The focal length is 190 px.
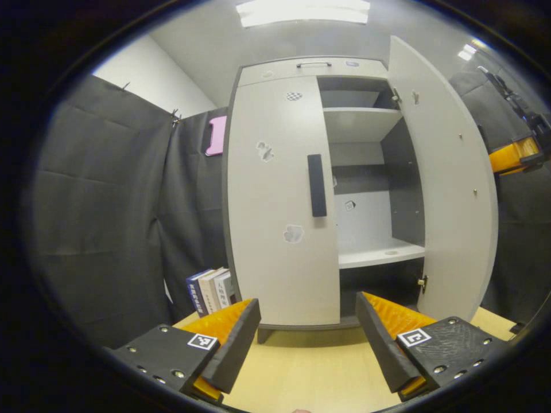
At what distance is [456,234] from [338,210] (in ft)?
1.662

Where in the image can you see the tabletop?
[311,373]

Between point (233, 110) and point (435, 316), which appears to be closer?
point (435, 316)

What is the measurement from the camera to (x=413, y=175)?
0.438 meters

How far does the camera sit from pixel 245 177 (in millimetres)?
473

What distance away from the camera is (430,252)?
34.7 cm

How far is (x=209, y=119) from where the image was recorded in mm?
1183

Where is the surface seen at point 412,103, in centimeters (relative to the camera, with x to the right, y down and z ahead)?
(35.9, -33.1, 31.8)

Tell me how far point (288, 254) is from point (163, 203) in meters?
1.027

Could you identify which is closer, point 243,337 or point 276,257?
point 243,337

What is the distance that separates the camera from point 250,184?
469 mm

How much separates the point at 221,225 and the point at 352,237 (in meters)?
0.728

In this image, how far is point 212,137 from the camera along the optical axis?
1.139 meters

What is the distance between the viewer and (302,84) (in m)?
0.460

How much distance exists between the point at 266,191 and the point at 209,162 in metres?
0.821

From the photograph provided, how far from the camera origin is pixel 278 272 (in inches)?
17.19

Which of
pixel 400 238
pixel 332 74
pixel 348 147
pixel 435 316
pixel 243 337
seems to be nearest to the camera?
pixel 243 337

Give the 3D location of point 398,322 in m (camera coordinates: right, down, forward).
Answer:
(0.073, 0.085, 0.073)
